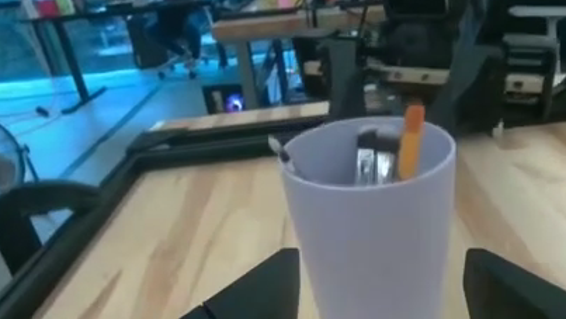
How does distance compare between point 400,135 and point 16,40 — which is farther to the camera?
point 16,40

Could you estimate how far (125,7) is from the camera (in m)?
4.129

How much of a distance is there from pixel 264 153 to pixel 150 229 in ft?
0.550

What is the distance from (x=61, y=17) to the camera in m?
4.146

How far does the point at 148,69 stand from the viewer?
4426 millimetres

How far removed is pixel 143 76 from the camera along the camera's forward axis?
444.9 cm

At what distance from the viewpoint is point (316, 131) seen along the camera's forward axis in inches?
8.88

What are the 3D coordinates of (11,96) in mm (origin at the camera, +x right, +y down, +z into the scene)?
(-2405, -557, 4488)

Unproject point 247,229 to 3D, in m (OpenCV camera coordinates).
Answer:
(-0.030, 0.062, 0.406)

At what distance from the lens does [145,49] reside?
4359 millimetres

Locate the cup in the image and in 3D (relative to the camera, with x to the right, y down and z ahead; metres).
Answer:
[368,252], at (0.034, 0.037, 0.179)

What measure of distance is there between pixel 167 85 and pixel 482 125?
14.560 feet

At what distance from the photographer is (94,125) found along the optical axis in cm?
370.3

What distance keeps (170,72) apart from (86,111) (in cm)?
79.7

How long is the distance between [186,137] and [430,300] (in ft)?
1.493

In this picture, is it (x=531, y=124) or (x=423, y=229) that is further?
(x=531, y=124)

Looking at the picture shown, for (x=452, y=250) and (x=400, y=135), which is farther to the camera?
(x=452, y=250)

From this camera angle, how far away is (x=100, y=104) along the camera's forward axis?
425.2 cm
